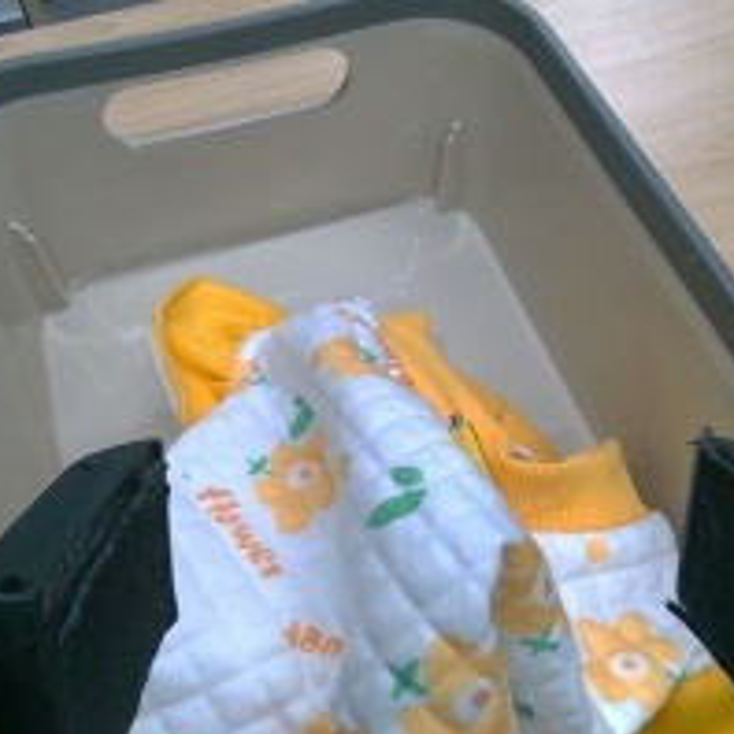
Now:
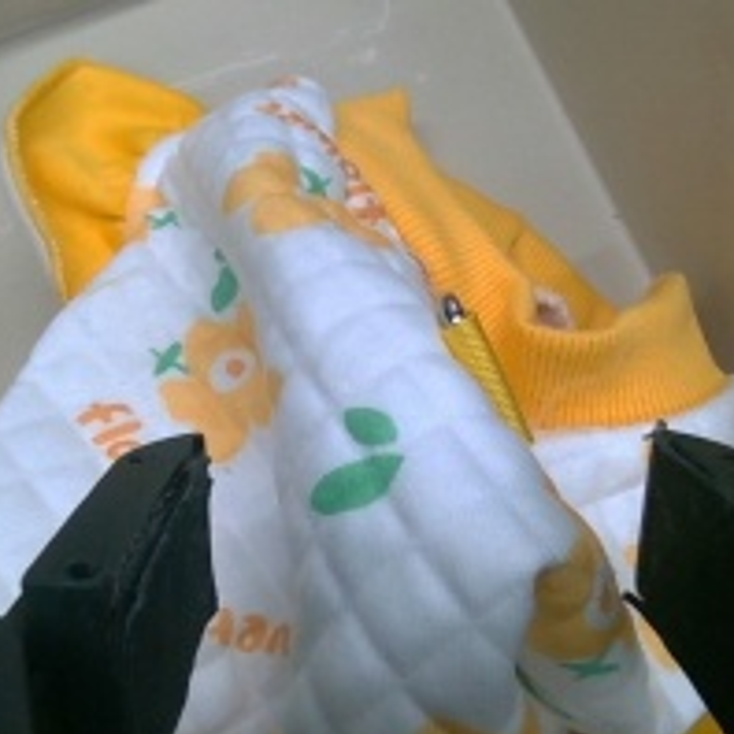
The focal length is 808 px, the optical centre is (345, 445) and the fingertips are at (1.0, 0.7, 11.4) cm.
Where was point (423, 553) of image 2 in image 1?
[437, 537]
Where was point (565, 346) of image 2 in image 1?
[532, 472]
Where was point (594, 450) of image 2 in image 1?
[553, 545]
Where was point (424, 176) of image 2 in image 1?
[439, 366]
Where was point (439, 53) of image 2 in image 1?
[450, 293]
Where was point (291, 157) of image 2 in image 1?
[355, 339]
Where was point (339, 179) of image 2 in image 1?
[383, 357]
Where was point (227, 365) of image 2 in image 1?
[300, 471]
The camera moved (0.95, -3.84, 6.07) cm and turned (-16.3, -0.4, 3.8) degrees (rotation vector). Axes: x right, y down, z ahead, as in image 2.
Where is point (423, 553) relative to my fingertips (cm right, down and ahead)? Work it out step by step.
Match in image 1: (437, 537)
Lens distortion: small
With the camera's turn undone = (437, 537) rotated by (16.3, 0.4, -3.8) degrees = (442, 299)
Parallax in y = 299 - 553 = -254 px
Pixels from centre = 299 - 445 = -146 px
Depth = (focal length * move down - pixels from centre * move ahead) / parallax = (808 * (-3.84) - (-146) * 6.07) / (-254) = (-3102.72 - (-886.22)) / (-254) = -2216.5 / (-254) = 8.7 cm
Right of the camera = (x - centre x) * depth / focal length = (423 - 345) * 8.7 / 808 = 0.8 cm
Down from the camera = (y - centre y) * depth / focal length = (553 - 445) * 8.7 / 808 = 1.2 cm
From the fingertips = (right, down, depth) - fingertips = (0.8, 1.2, 8.7) - (1.0, 0.7, 11.4) = (-0.2, 0.5, -2.7) cm
Would closing now pinch that exact spot? maybe
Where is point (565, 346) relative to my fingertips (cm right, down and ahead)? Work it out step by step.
Match in image 1: (532, 472)
Lens distortion: small
With the camera's turn undone = (532, 472) rotated by (16.3, 0.4, -3.8) degrees = (538, 224)
Parallax in y = 224 - 346 = -122 px
Pixels from centre = 224 - 445 = -221 px
Depth = (focal length * move down - pixels from centre * move ahead) / parallax = (808 * (-3.84) - (-221) * 6.07) / (-122) = (-3102.72 - (-1341.47)) / (-122) = -1761.25 / (-122) = 14.4 cm
Right of the camera = (x - centre x) * depth / focal length = (565 - 345) * 14.4 / 808 = 3.9 cm
Down from the camera = (y - centre y) * depth / focal length = (346 - 445) * 14.4 / 808 = -1.8 cm
From the fingertips = (right, down, depth) - fingertips = (3.9, -1.8, 14.4) - (1.0, 0.7, 11.4) = (2.9, -2.5, 3.0) cm
Would closing now pinch that exact spot? no
